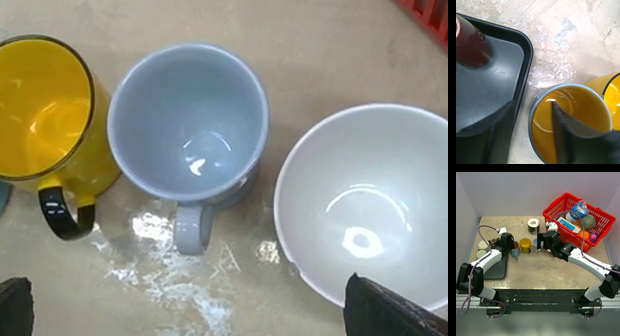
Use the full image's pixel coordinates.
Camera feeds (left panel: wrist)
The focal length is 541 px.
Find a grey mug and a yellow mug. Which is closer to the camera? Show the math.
Grey mug: at (188, 114), depth ≈ 33.4 cm
Yellow mug: at (25, 114), depth ≈ 37.6 cm
Compare the depths: 33.4 < 37.6
Closer: grey mug
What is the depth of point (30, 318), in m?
0.149
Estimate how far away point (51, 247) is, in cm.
38.5
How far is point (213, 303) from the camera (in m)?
0.360
